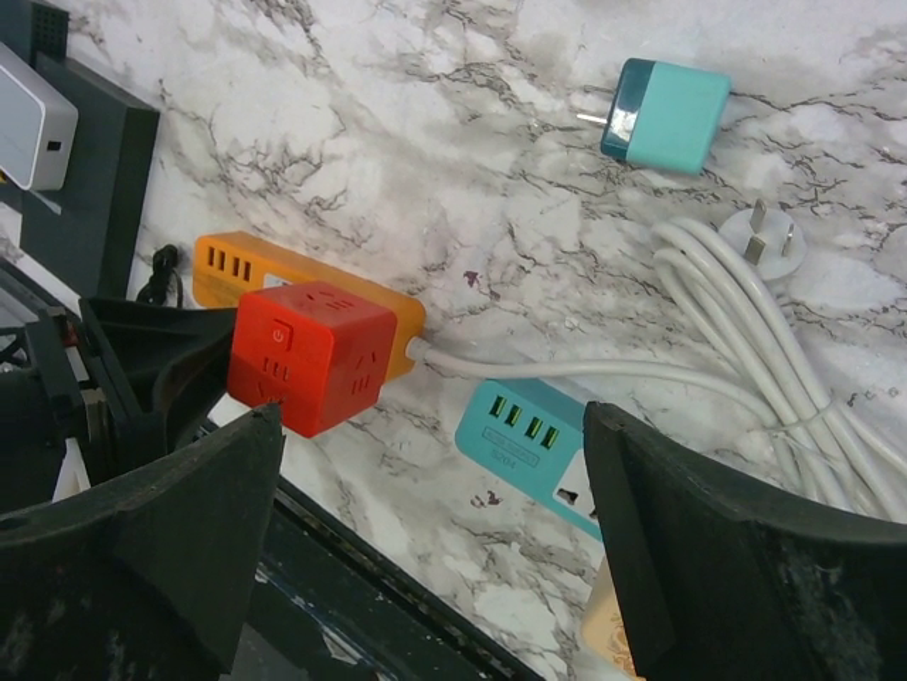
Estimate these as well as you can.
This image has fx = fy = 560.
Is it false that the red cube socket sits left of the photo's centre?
no
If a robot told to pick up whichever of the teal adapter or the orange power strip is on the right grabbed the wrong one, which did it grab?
the orange power strip
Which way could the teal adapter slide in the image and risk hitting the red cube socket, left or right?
left
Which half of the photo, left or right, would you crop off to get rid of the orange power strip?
left
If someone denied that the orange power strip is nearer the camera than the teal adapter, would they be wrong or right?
right
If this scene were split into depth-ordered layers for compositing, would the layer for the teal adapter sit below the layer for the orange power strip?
no
